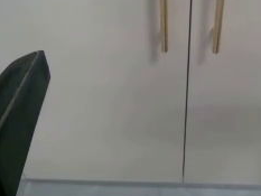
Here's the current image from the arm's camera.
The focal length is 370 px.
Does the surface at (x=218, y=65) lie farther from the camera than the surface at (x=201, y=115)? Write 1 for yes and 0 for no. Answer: 0
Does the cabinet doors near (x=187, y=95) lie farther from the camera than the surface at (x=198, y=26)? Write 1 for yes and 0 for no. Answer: 1
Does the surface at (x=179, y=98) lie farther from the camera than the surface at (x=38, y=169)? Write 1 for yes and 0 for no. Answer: 0
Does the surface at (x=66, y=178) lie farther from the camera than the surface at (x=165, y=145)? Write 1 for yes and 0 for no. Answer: 1
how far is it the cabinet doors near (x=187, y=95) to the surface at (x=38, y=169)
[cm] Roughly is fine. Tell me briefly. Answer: About 46 centimeters, straight-line.
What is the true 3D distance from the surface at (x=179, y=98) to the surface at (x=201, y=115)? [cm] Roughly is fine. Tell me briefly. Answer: About 7 centimeters.
